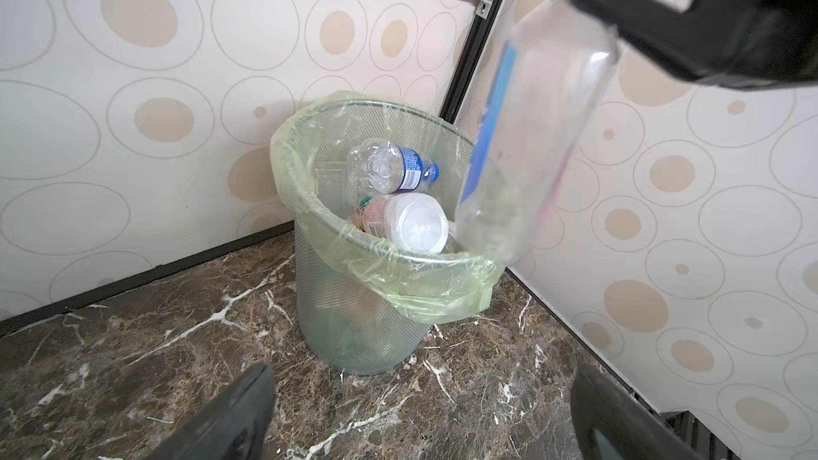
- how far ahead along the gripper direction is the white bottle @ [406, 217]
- 15.6 cm
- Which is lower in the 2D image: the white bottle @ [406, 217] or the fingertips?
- the fingertips
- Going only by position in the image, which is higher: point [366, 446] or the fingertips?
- the fingertips
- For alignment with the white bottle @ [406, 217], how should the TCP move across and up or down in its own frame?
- 1.0 cm left, then 2.8 cm down
